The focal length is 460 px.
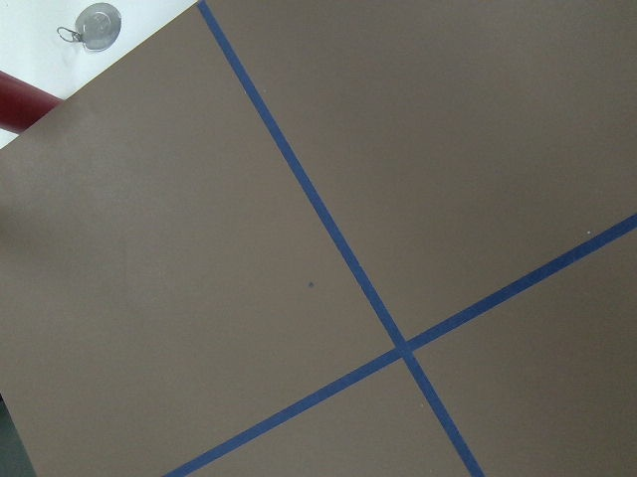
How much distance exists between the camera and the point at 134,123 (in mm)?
476

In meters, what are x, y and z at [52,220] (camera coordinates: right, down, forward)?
(-0.283, -0.022, 0.490)

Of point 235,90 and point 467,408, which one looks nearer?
point 467,408

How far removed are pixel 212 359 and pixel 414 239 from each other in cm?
22.2

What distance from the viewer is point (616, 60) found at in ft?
1.258

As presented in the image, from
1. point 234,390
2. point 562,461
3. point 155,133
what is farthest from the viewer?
point 155,133

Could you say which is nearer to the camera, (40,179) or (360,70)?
(360,70)

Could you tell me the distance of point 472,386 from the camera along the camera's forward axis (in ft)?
1.290

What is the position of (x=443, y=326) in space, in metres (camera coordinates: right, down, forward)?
(0.108, 0.075, 0.401)

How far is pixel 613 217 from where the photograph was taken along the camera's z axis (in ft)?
1.238

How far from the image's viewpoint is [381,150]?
42.0cm

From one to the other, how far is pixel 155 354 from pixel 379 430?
0.227 m

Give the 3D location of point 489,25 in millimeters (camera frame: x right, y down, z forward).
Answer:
(151, -190, 407)

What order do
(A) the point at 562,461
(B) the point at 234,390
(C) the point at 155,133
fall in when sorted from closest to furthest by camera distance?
(A) the point at 562,461 → (B) the point at 234,390 → (C) the point at 155,133

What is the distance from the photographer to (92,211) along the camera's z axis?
0.480 meters

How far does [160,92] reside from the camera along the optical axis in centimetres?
47.2

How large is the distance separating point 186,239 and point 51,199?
16.5 centimetres

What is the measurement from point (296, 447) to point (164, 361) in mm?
152

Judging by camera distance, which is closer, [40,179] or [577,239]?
[577,239]

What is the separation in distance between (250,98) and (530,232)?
285 millimetres

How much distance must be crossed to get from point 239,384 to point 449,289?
21.3 centimetres

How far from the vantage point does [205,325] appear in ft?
1.466

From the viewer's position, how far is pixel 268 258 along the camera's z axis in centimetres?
43.7
